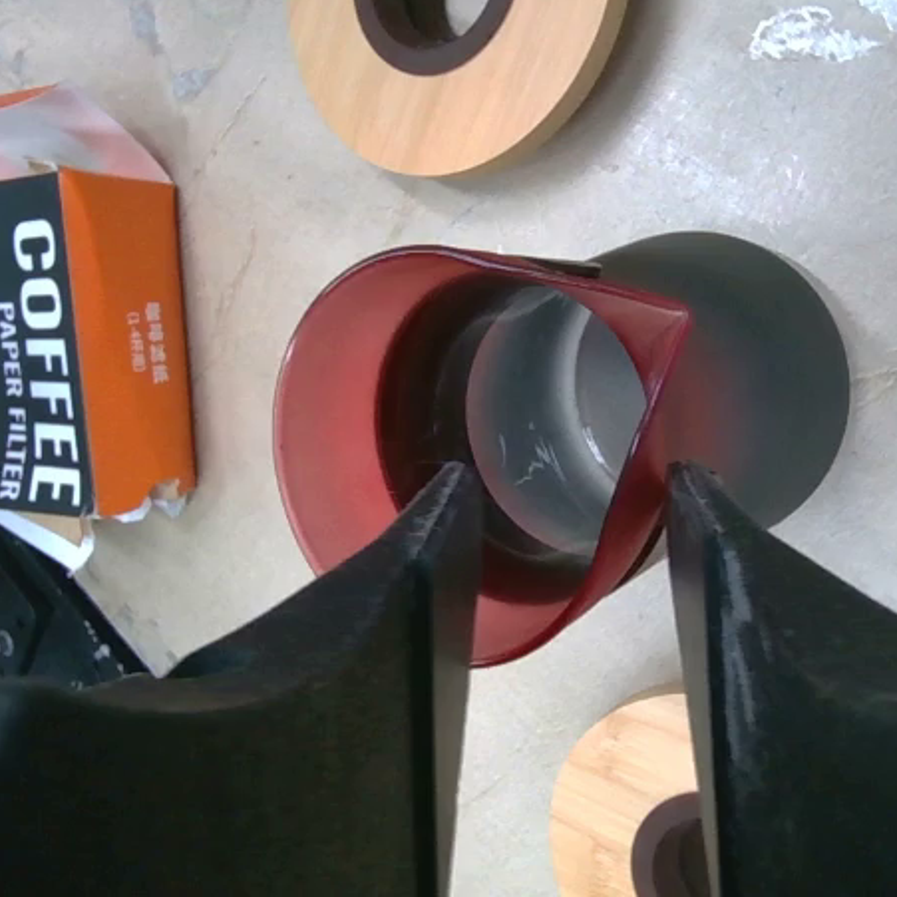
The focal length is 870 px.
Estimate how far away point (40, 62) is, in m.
0.393
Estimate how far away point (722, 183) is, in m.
0.249
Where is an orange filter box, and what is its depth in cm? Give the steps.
Location: (34, 241)
Edges: (11, 97), (78, 559)
Apparent span = √((78 − 11)² + (559 − 97)²) = 467 px
Real span ≈ 18.3 cm
Depth = focal length × real span ÷ apparent span = 870 × 18.3 ÷ 467 = 34.1 cm
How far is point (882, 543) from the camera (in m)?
0.239
